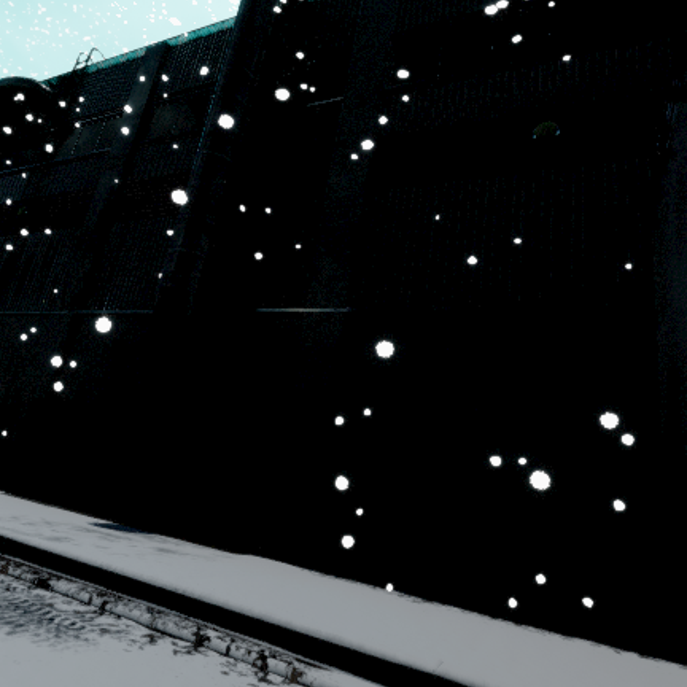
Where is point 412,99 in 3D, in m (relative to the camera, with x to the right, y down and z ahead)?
(1.50, -5.71, 12.07)

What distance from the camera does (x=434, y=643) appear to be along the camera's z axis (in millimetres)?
4825

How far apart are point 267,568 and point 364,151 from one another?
8937 millimetres

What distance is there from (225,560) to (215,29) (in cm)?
1593

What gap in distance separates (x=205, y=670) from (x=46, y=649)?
3.58 feet

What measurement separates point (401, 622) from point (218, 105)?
1101 centimetres

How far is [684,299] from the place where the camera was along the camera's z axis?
114 inches

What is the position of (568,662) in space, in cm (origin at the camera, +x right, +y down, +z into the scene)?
(218, 316, 541)

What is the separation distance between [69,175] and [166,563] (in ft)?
49.0

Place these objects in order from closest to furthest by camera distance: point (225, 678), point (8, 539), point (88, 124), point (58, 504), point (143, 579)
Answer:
point (225, 678)
point (143, 579)
point (8, 539)
point (58, 504)
point (88, 124)

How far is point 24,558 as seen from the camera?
5429 mm

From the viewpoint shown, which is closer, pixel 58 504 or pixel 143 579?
pixel 143 579

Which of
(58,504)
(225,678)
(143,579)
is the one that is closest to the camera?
(225,678)

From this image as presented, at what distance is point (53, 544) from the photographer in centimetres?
552

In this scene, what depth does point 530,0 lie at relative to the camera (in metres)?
11.9

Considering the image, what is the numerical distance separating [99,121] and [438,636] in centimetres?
1841

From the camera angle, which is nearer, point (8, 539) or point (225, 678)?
point (225, 678)

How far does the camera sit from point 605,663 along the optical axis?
5747 millimetres

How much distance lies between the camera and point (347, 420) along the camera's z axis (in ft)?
32.1

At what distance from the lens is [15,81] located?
681 inches

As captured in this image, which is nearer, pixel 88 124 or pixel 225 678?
pixel 225 678

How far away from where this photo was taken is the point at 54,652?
10.5 ft

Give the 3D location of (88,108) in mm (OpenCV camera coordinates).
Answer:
(-9276, -8460, 17203)
